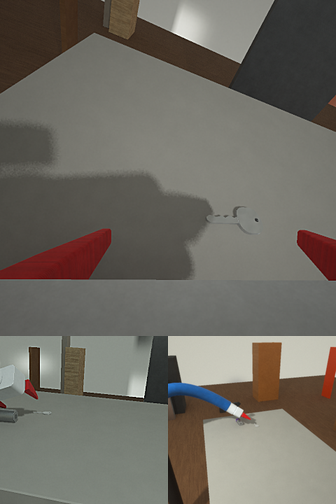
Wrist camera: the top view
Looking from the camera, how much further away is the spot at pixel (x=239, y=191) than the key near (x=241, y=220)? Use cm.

3 centimetres.

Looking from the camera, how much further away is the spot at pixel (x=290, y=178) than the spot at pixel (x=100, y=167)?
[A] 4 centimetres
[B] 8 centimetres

B

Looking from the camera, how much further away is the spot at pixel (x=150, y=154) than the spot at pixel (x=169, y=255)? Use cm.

6 centimetres.

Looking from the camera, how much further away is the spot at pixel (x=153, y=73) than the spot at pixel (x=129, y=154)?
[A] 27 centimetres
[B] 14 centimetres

B

